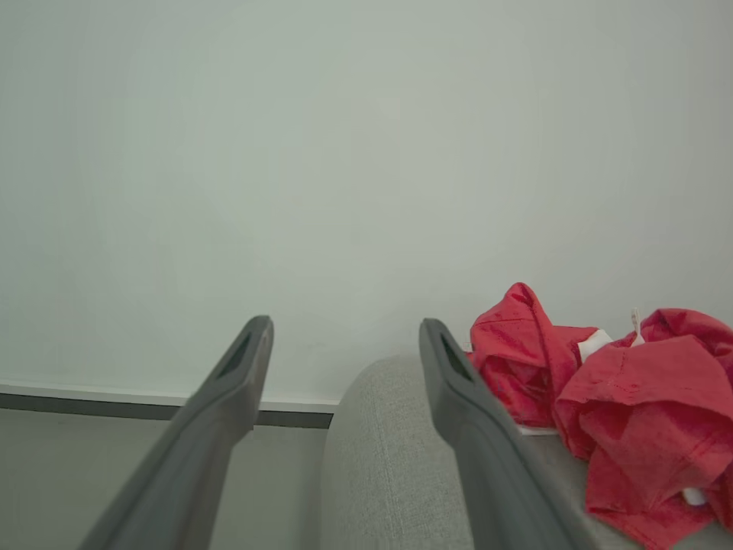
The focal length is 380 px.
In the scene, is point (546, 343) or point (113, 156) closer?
point (546, 343)

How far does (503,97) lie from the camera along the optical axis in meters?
0.597

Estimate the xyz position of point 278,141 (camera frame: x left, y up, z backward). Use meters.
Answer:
(0.138, 0.206, -0.584)

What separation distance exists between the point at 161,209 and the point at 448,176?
1.561 ft

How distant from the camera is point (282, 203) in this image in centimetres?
61.6

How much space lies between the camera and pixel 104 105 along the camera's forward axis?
1.768 ft

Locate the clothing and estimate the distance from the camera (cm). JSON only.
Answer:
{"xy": [657, 396], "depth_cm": 22.3}

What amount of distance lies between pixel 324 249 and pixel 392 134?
215mm

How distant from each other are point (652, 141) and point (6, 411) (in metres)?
1.324

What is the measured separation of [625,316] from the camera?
763mm

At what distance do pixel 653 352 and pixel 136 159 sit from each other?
0.684 metres

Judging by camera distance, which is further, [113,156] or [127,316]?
[127,316]

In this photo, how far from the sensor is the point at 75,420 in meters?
0.690

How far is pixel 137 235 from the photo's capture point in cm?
60.7

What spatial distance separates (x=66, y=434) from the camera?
0.655m

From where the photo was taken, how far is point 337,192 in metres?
0.619

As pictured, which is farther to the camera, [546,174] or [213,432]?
[546,174]

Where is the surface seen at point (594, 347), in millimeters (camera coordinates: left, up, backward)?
(-190, -60, -309)
